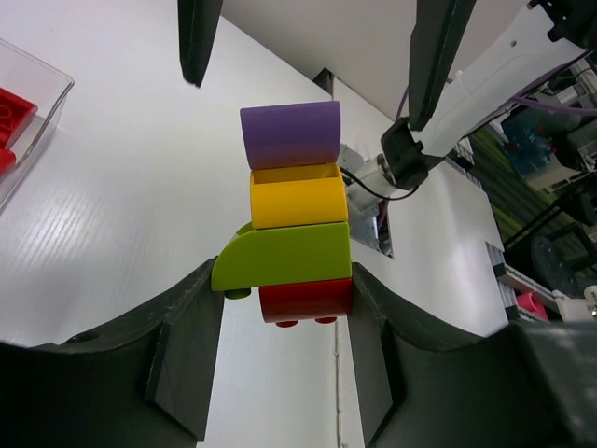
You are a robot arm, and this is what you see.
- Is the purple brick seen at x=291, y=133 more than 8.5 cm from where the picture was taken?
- Yes
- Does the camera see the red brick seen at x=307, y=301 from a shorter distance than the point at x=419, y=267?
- Yes
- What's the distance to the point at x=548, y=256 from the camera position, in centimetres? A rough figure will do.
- 138 cm
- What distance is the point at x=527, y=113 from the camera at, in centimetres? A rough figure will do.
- 420 cm
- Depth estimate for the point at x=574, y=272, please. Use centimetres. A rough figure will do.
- 151 cm
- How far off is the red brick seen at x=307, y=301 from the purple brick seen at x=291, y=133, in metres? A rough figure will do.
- 0.06 m
